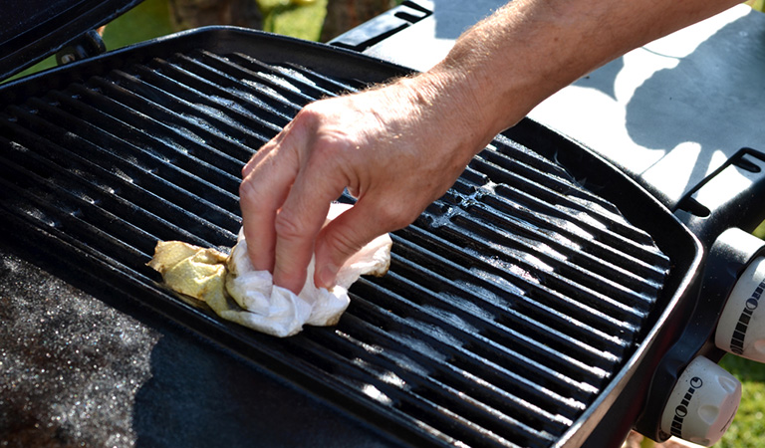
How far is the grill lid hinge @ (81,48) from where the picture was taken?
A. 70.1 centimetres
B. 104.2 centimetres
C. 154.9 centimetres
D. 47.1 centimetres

B.

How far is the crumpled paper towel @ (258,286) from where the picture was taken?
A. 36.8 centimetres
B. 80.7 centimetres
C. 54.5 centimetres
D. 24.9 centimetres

B.

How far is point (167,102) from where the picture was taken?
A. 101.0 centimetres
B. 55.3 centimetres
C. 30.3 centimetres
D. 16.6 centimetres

A.

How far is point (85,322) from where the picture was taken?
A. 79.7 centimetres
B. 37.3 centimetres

A.

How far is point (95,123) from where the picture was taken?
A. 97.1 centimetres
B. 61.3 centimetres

A.

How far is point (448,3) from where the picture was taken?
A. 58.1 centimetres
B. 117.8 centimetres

B.

